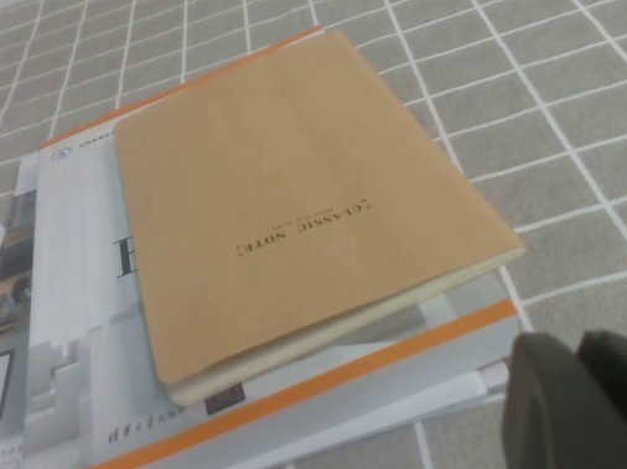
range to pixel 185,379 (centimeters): 27.9
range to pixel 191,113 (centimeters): 43.2
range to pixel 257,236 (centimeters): 32.8
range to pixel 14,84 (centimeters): 60.4
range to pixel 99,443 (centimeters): 28.3
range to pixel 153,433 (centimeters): 27.9
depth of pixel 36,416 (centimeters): 30.0
